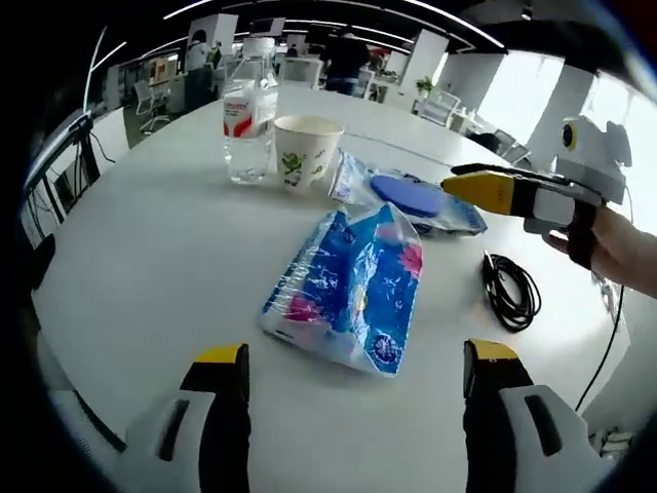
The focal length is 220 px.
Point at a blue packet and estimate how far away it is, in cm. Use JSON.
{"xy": [341, 302], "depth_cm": 15.2}
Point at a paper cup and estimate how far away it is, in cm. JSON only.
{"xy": [304, 139], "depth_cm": 18.5}
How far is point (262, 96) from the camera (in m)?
0.161
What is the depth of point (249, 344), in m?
0.131
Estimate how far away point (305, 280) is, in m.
0.163
